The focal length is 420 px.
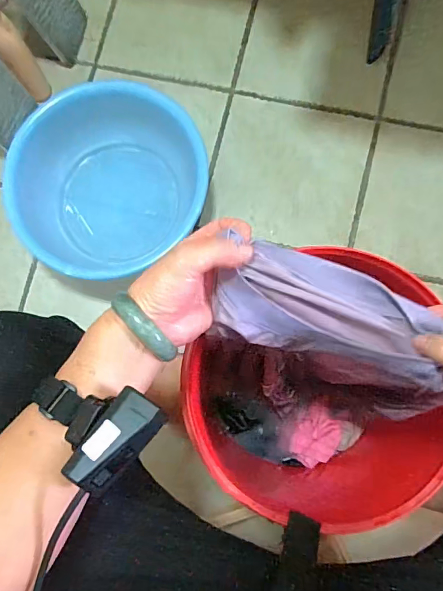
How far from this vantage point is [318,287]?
35.6 cm

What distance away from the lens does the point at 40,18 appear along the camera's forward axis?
84.6 cm

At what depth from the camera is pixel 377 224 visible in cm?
84.2

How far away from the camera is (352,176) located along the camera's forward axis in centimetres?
86.6

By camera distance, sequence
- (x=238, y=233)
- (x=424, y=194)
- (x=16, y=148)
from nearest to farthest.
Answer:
1. (x=238, y=233)
2. (x=16, y=148)
3. (x=424, y=194)

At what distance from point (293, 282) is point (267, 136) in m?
0.63

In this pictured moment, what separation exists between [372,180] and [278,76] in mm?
296

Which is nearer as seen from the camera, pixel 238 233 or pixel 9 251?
pixel 238 233

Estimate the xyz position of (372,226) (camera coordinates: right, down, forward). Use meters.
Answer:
(0.288, -0.129, 0.841)

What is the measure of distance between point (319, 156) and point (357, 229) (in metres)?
0.17

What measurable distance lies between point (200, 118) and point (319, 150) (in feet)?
0.82

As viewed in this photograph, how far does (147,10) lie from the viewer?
97.7 centimetres

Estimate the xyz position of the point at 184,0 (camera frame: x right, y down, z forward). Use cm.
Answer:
(-8.3, -64.3, 97.5)

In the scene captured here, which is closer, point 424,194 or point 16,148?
point 16,148

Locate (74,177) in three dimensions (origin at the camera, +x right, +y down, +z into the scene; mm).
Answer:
(-290, -229, 837)

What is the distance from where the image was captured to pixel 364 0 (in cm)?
93.1

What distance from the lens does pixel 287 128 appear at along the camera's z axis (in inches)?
35.49

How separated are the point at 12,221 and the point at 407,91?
0.79 meters

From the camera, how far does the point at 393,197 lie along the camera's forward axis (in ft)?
2.78

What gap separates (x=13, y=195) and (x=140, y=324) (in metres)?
0.59

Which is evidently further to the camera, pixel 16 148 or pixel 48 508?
pixel 16 148

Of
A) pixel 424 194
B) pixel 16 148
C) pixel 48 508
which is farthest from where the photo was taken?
pixel 424 194

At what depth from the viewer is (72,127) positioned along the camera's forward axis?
2.607ft
